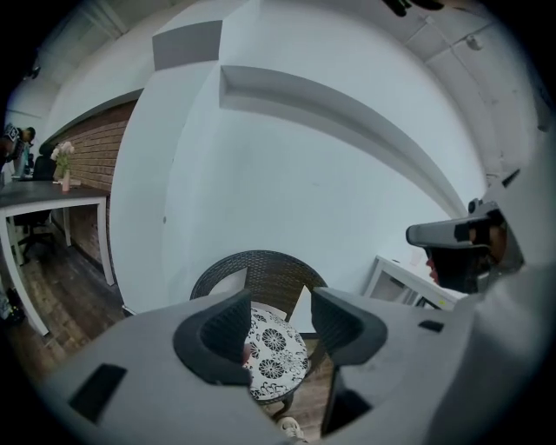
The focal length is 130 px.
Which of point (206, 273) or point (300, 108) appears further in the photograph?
point (300, 108)

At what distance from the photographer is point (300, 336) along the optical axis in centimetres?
45.8

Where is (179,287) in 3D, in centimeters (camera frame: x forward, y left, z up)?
(54.3, 52.1, -33.5)

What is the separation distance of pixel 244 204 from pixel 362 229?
0.665 metres

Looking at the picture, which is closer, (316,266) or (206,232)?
(206,232)

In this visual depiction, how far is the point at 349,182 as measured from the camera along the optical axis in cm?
63.8

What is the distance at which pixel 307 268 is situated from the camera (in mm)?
575

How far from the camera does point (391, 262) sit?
62.4 centimetres

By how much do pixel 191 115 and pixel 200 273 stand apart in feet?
2.441

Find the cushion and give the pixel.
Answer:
(276, 356)

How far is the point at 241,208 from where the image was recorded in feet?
1.971

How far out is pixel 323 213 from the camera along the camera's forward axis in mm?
647

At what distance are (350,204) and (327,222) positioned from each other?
16.6cm

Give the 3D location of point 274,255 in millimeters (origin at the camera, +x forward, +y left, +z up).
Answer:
(615, 27, -159)

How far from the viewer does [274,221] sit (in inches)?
24.65

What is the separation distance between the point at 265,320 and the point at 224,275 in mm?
267

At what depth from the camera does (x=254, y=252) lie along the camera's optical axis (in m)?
0.607

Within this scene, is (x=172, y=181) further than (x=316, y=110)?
No
